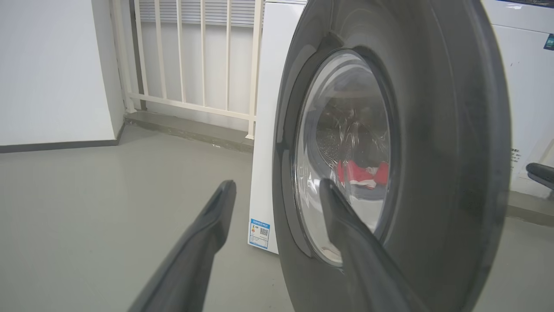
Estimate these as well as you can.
Q: Now determine: point (382, 20) or point (156, 214), which is farther from the camera?
A: point (156, 214)
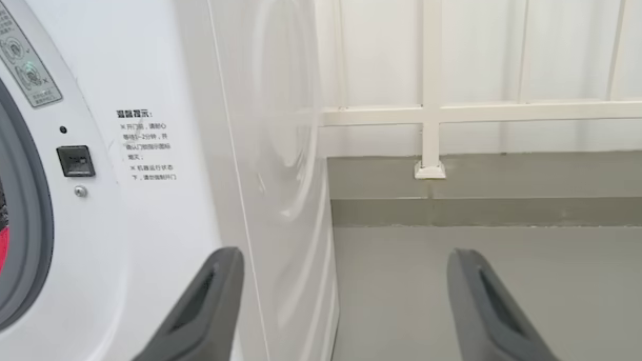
Q: Now determine: point (166, 275) or point (574, 263), which is farther from the camera?
A: point (574, 263)
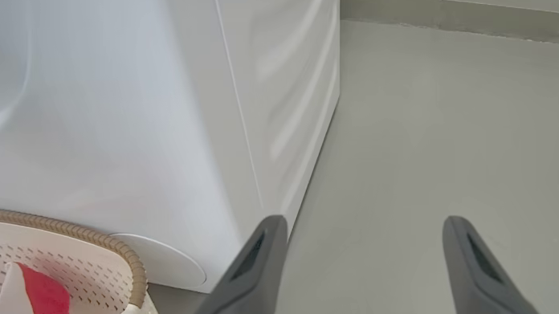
Q: Now determine: point (161, 103) or point (251, 20), which is farther from the camera?
A: point (251, 20)
